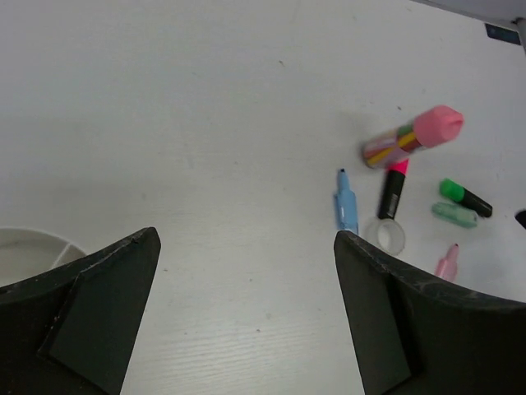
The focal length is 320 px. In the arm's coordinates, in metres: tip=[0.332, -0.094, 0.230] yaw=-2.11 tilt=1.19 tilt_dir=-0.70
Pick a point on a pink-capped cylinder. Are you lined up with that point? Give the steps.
Pink-capped cylinder: at (437, 127)
Going straight down, the gripper lands at: (176, 267)
Error right in the image ≈ 0.248 m
Error up in the image ≈ 0.148 m
Image right, in the arm's axes = (cos(yaw), sin(yaw)) = (cos(-2.11), sin(-2.11)) = (-0.513, -0.858)
Image up, in the arm's axes = (-sin(yaw), cos(yaw)) = (0.858, -0.513)
Move = error right × image right + error up × image up = 0.248 × (-0.513, -0.858) + 0.148 × (0.858, -0.513) = (0.000, -0.289) m
Goal = tip + move = (0.332, -0.094) + (0.000, -0.289) = (0.332, -0.383) m
Length of the move = √(0.000² + (-0.289)²) = 0.289 m
Lined up (within 0.02 m)? 0.289 ≥ 0.02, so no
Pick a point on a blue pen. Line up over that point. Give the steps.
Blue pen: at (346, 197)
Going straight down, the gripper lands at: (176, 267)
Error right in the image ≈ 0.208 m
Error up in the image ≈ 0.095 m
Image right, in the arm's axes = (cos(yaw), sin(yaw)) = (cos(-2.11), sin(-2.11)) = (-0.513, -0.858)
Image up, in the arm's axes = (-sin(yaw), cos(yaw)) = (0.858, -0.513)
Move = error right × image right + error up × image up = 0.208 × (-0.513, -0.858) + 0.095 × (0.858, -0.513) = (-0.025, -0.227) m
Goal = tip + move = (0.332, -0.094) + (-0.025, -0.227) = (0.307, -0.321) m
Length of the move = √((-0.025)² + (-0.227)²) = 0.228 m
Lined up to begin with (within 0.02 m)? 0.228 ≥ 0.02, so no
